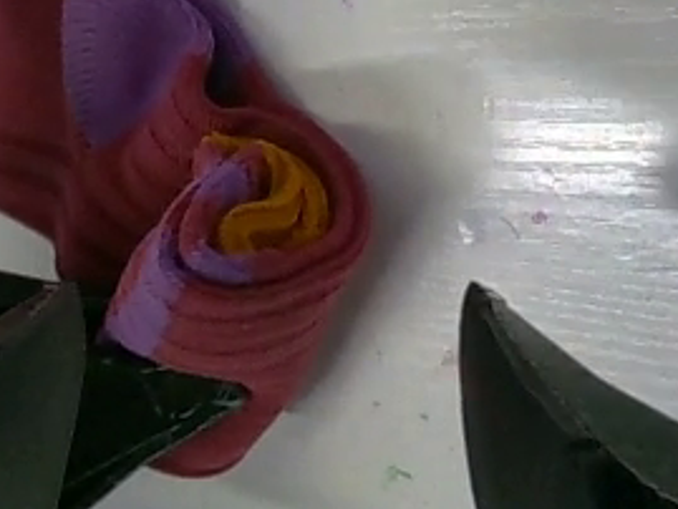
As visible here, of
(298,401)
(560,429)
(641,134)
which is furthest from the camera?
(298,401)

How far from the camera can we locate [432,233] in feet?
0.651

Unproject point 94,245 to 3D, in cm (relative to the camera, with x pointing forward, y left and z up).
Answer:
(23.9, 5.9, 0.2)

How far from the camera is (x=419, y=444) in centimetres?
22.5

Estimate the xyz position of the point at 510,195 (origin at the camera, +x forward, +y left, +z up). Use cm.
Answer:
(18.3, -3.1, 1.1)

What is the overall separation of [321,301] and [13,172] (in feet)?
0.392

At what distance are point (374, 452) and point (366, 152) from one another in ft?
0.248

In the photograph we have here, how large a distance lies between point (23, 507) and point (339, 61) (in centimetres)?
11.0

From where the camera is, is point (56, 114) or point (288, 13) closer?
point (288, 13)

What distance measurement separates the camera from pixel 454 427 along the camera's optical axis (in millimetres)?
216

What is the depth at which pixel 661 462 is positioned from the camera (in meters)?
0.085

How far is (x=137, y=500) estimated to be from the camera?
12.51 inches

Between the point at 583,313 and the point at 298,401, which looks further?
the point at 298,401

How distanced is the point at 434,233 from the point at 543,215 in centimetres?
2.5

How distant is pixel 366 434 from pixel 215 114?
83 mm

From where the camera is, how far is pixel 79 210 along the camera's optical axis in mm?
240

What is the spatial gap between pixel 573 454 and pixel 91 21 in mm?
164

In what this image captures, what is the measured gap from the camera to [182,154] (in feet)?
0.700

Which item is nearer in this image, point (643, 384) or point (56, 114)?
point (643, 384)

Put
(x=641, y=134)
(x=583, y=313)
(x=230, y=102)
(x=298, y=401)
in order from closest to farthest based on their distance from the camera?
(x=641, y=134) < (x=583, y=313) < (x=230, y=102) < (x=298, y=401)

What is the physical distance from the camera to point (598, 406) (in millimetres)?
99

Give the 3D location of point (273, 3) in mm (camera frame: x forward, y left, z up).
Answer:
(201, 14, 52)

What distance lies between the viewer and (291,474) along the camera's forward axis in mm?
260
